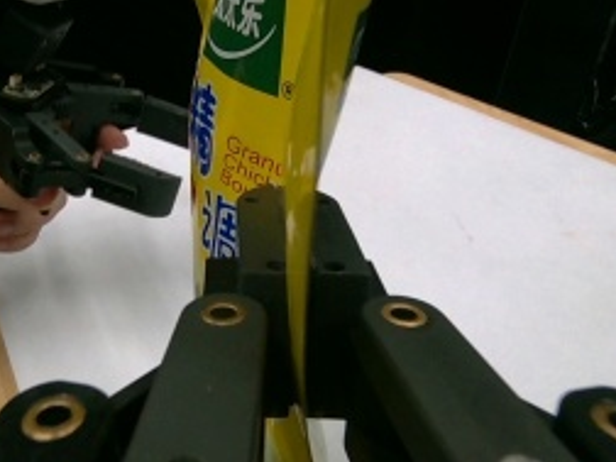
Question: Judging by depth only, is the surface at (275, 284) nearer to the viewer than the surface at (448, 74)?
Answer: yes

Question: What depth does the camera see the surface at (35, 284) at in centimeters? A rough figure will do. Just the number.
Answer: 36

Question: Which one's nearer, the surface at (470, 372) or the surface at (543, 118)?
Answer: surface at (470, 372)

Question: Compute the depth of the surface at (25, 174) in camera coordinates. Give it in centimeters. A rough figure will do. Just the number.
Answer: 22

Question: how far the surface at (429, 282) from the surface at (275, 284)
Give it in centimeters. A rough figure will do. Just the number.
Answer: 30

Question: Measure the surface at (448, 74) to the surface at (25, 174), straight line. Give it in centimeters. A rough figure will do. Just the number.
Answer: 159

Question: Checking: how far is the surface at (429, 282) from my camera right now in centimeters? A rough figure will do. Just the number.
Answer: 37

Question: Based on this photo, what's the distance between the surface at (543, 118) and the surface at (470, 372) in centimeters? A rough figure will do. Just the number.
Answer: 175

